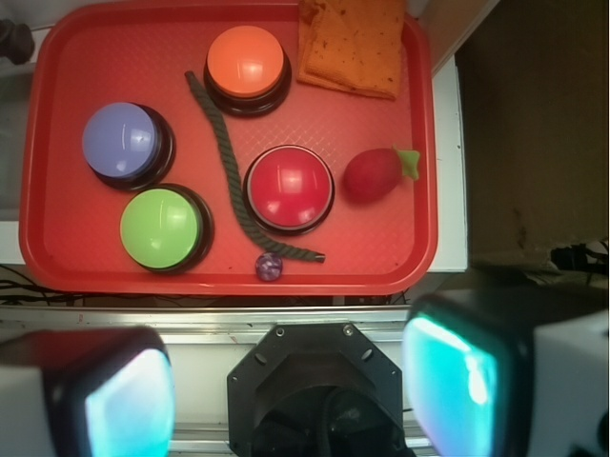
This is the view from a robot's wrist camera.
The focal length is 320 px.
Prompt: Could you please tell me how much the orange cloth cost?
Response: Sorry, the photo can't tell me that.

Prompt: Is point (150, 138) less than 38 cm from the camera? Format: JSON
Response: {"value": true}

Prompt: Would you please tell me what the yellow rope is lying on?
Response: The rope is actually dark green; it's lying on a tray.

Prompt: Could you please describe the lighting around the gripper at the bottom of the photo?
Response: A bright bluish-green glow shows on the gripper's fingers on both sides.

